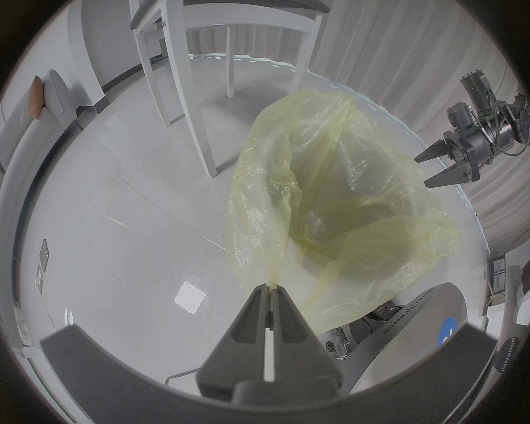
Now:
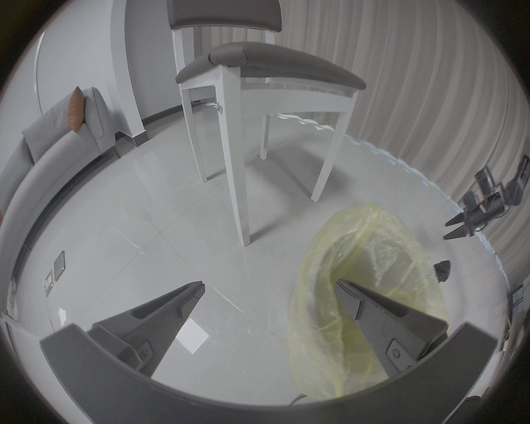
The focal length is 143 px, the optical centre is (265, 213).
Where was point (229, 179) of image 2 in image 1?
[180, 91]
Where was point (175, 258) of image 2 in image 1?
[143, 203]
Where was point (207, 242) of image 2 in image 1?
[173, 181]
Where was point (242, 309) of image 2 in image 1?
[213, 241]
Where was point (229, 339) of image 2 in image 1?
[204, 275]
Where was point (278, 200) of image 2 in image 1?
[246, 132]
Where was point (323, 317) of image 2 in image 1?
[278, 191]
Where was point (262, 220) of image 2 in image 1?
[229, 152]
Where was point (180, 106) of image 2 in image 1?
[140, 65]
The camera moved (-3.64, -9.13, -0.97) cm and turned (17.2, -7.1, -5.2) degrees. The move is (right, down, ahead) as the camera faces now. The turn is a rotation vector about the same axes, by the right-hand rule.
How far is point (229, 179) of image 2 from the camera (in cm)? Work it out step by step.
In image 1: (180, 91)
Lens distortion: too large to triangulate
Estimated depth ≈ 25.0 cm
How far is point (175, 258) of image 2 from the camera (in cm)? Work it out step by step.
In image 1: (143, 203)
Lens distortion: too large to triangulate
Estimated depth ≈ 39.1 cm
